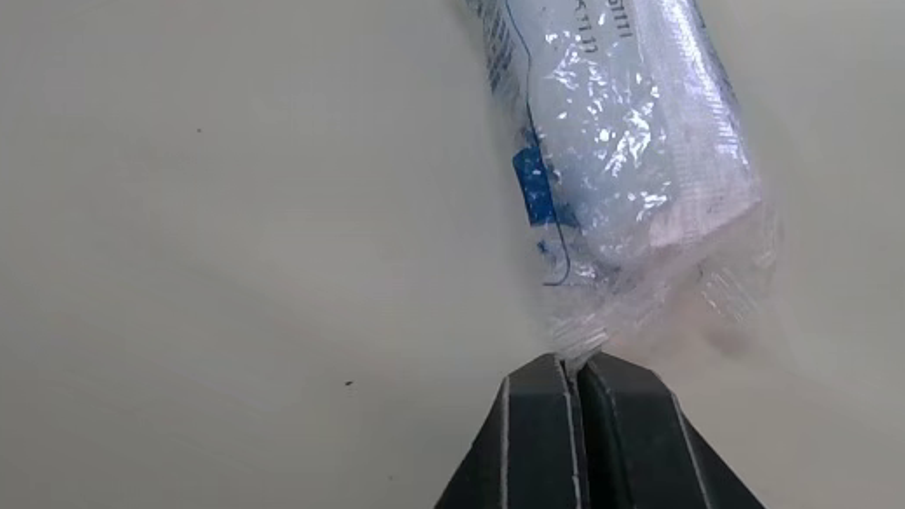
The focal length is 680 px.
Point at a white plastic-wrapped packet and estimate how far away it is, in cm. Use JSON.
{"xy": [607, 75], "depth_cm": 10.9}
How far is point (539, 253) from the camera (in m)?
0.117
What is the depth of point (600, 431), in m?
0.072
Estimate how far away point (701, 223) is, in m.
0.105
